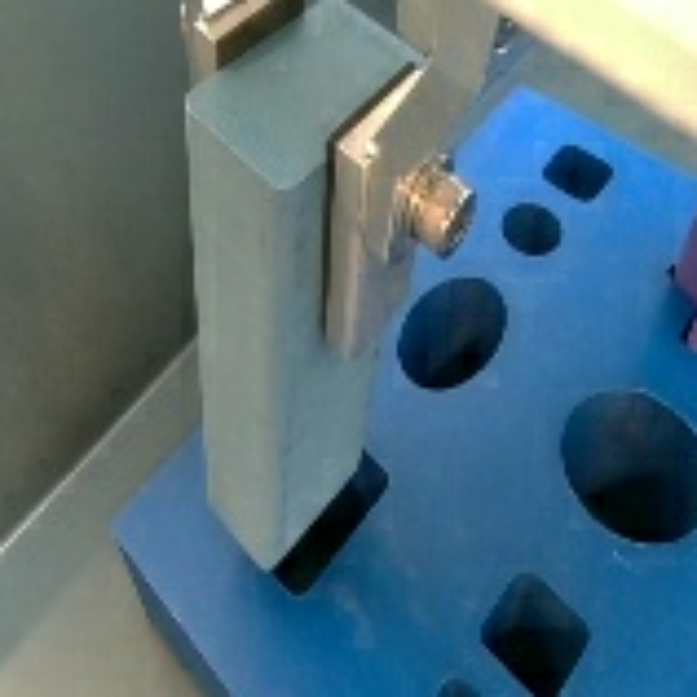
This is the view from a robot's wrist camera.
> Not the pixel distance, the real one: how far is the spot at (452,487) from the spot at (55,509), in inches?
~6.4 in
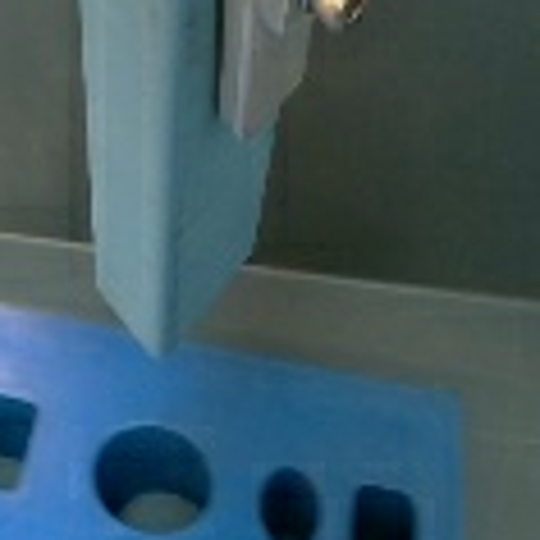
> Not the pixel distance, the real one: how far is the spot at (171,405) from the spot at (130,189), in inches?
~5.7 in
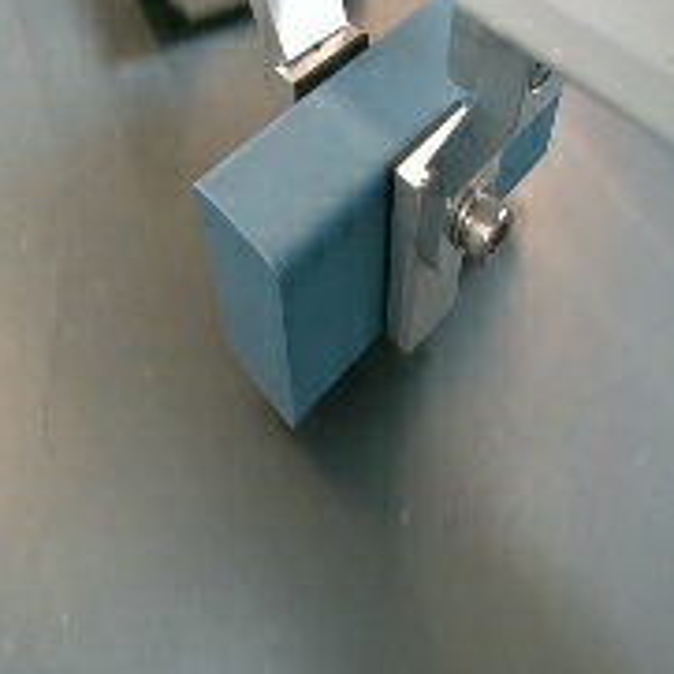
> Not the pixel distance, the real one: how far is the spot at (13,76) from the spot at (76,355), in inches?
~4.1 in
